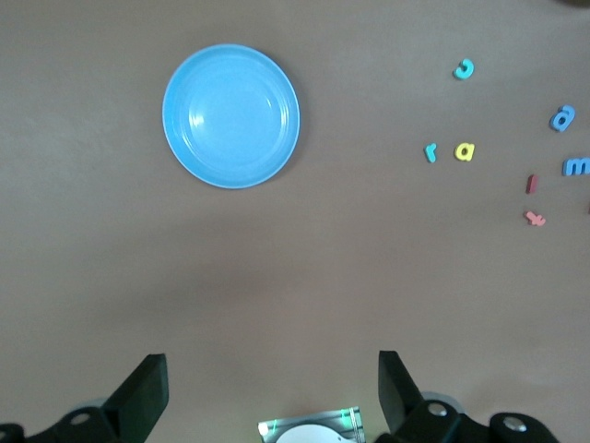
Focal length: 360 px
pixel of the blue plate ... (x=230, y=114)
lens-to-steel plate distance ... steel plate not found
